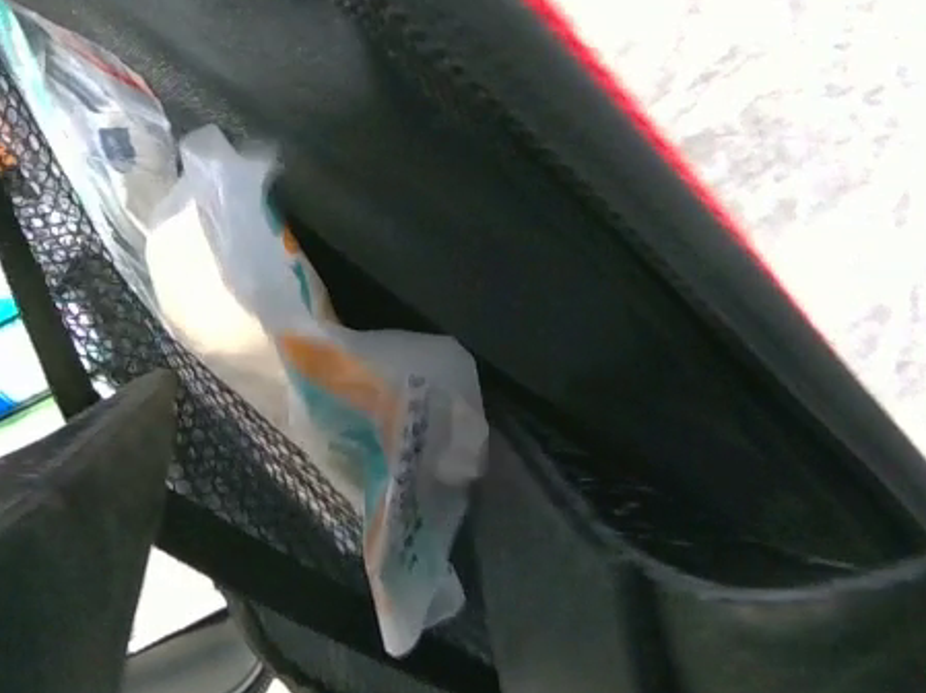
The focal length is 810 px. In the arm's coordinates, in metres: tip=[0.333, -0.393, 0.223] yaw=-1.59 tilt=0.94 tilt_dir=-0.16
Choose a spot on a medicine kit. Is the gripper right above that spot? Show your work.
Medicine kit: pixel (357, 310)
Going straight down, the gripper lands at: (315, 396)
Gap right in the picture ≈ 0.003 m
Gap up in the picture ≈ 0.015 m
Picture right, in the arm's axes = (cos(yaw), sin(yaw)) = (cos(-1.59), sin(-1.59)) = (-0.019, -1.000)
Picture up, in the arm's axes = (-sin(yaw), cos(yaw)) = (1.000, -0.019)
Move = gap right × picture right + gap up × picture up = 0.003 × (-0.019, -1.000) + 0.015 × (1.000, -0.019) = (0.015, -0.003) m
Goal = tip + move = (0.333, -0.393) + (0.015, -0.003) = (0.348, -0.396) m
Length of the move = √(0.015² + (-0.003)²) = 0.015 m
Lined up (within 0.02 m)? 0.015 < 0.02, so yes
